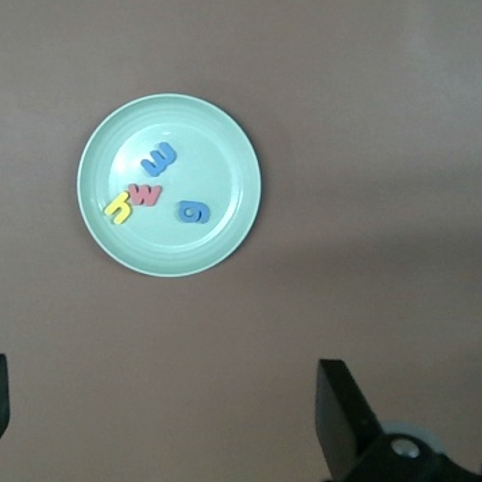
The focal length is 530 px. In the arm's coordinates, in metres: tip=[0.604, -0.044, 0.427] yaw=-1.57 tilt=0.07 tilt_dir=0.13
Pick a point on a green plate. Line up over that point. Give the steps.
Green plate: pixel (212, 146)
Going straight down, the gripper lands at: (192, 235)
Offset right in the image ~ 0.025 m
Offset up in the image ~ 0.098 m
Image right, in the arm's axes = (cos(yaw), sin(yaw)) = (cos(-1.57), sin(-1.57)) = (0.001, -1.000)
Image up, in the arm's axes = (-sin(yaw), cos(yaw)) = (1.000, 0.001)
Move = offset right * image right + offset up * image up = 0.025 * (0.001, -1.000) + 0.098 * (1.000, 0.001) = (0.098, -0.025) m
Target = tip + move = (0.604, -0.044) + (0.098, -0.025) = (0.702, -0.069) m
Length of the move = sqrt(0.098**2 + (-0.025)**2) = 0.101 m
Lined up before moving (within 0.02 m)? 0.101 >= 0.02, so no
